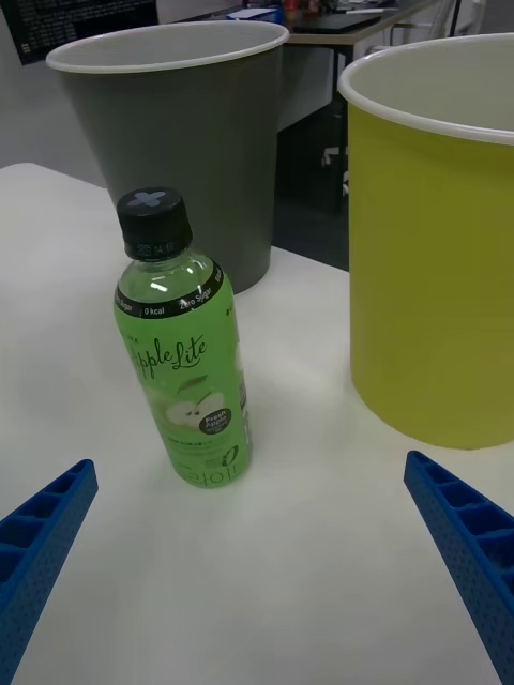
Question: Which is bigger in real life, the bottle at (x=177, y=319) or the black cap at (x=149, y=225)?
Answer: bottle

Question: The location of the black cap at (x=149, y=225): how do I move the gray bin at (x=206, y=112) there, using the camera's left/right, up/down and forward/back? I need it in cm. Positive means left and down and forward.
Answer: [0.8, 12.8, -14.3]

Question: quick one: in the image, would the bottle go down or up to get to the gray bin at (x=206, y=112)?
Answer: up

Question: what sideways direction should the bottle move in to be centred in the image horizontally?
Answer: right

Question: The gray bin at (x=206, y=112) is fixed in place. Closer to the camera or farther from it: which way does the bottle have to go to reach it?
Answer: farther

